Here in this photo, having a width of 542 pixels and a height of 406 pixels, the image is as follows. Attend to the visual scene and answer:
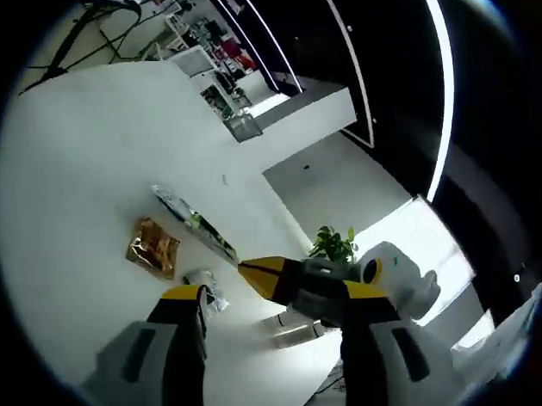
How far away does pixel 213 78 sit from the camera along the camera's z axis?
1.872 m

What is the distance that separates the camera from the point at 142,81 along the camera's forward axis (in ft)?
0.916

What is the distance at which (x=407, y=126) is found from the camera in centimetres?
206.6

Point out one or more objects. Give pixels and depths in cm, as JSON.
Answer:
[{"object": "small green potted plant", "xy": [334, 242], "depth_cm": 109.9}]

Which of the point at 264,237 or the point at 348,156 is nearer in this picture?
the point at 264,237

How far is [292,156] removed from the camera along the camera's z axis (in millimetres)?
4057

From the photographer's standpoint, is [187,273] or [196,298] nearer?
[196,298]

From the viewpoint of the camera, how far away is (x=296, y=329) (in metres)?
0.273

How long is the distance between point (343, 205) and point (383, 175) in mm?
995

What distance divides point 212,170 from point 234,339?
15.39 inches

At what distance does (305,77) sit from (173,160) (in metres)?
4.992

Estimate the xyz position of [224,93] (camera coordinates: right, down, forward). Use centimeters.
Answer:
(-64.8, -150.6, 211.4)

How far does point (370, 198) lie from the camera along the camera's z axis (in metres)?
2.772

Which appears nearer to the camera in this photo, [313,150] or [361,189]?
[361,189]

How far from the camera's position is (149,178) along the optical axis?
0.215 m

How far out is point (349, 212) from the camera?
2806 mm

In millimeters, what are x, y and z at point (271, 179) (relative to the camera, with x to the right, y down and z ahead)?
(18, -514, 3929)

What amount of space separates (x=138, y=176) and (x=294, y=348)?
0.435 meters
